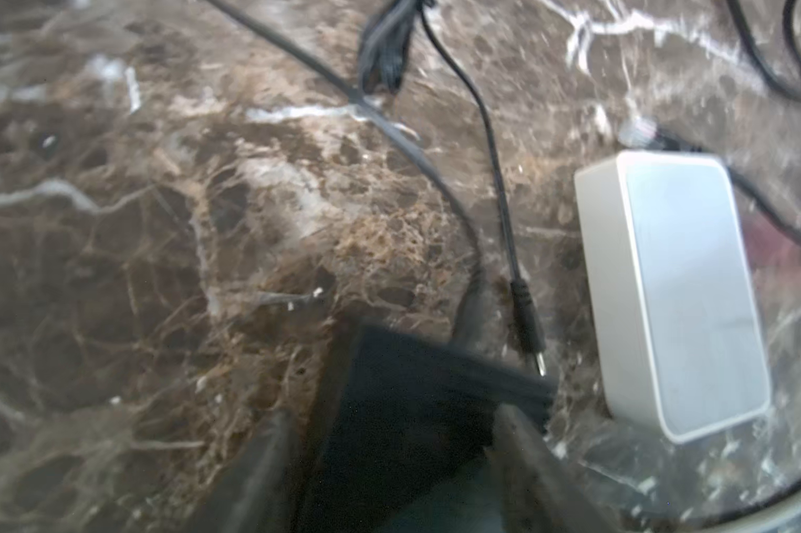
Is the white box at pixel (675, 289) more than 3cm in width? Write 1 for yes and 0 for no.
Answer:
1
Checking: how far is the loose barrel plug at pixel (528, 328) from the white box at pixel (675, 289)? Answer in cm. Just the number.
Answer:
6.0
